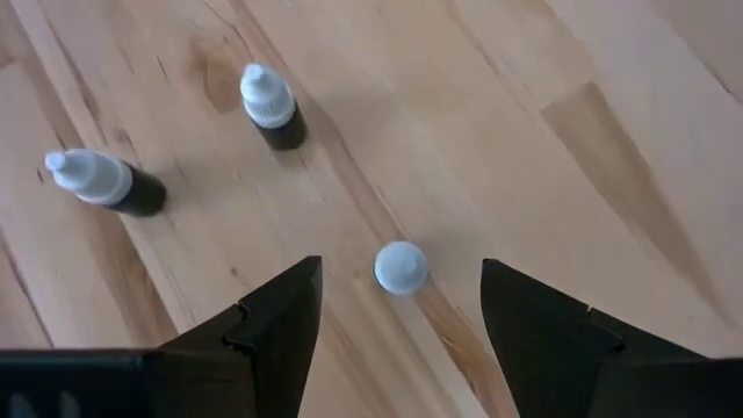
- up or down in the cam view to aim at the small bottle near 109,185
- Up.
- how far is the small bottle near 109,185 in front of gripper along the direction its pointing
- 2.7 centimeters.
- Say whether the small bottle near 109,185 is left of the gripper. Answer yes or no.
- Yes.
